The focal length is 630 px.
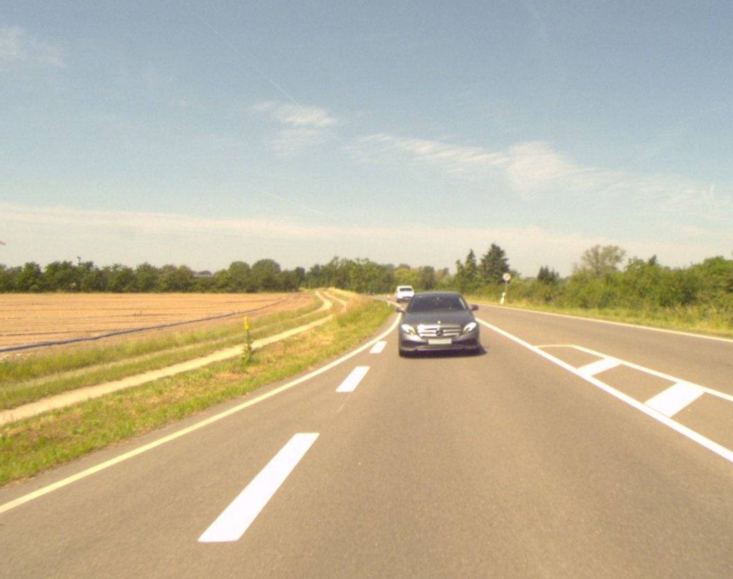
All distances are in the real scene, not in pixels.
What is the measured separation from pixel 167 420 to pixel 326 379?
12.4 feet

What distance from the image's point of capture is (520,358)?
13921mm

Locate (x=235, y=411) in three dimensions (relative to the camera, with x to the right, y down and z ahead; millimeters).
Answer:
(-1809, 1751, 9257)

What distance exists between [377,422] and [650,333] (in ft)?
47.5

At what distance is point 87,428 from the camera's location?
8330mm

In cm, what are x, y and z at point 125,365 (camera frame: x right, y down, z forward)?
(-527, 171, 1477)

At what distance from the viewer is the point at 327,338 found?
22342 millimetres

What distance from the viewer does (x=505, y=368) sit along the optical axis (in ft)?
40.7

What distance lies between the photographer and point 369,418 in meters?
8.28

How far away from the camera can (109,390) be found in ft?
42.7

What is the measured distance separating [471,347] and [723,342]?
692 centimetres

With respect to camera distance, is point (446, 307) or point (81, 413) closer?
point (81, 413)

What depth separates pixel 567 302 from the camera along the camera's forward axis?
42.6 metres

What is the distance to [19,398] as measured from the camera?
36.3ft

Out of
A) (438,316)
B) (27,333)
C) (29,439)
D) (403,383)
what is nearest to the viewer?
(29,439)

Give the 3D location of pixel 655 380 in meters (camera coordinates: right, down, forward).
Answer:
(4.93, 1.53, 10.12)

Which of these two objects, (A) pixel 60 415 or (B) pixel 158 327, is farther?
(B) pixel 158 327

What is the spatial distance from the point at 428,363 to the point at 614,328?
11149mm

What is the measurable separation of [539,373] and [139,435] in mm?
6991

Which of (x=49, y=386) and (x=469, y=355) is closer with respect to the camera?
(x=49, y=386)

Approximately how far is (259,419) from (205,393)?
245 cm

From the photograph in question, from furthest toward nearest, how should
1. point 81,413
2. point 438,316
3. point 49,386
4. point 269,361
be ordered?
point 269,361, point 438,316, point 49,386, point 81,413

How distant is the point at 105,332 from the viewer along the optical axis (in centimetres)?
2779
